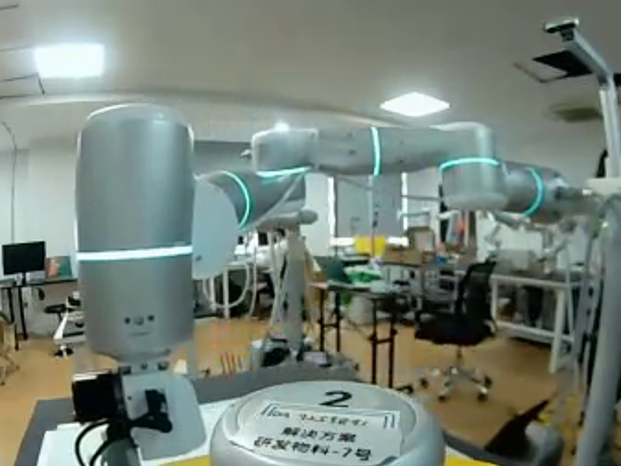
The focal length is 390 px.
Query: From where this photo was taken, how far away is the spot at pixel [459, 61]?
A) 1.57 m
B) 3.07 m
Result: B) 3.07 m
Query: I'd like the distance from the camera to the spot at pixel [292, 347].
A) 1.37 m
B) 2.45 m
C) 4.38 m
Result: B) 2.45 m
Query: Is the spot at pixel [273, 96] more distant from the camera than 8.1 m?
A) Yes
B) No
Result: B) No
Query: Calculate the distance from the spot at pixel [459, 61] to the spot at pixel [87, 43].
A) 3.08 m
B) 5.17 m
Result: A) 3.08 m
Query: Camera-to-spot at pixel [312, 54] range?
A) 0.67 m
B) 3.15 m
C) 1.46 m
Result: B) 3.15 m
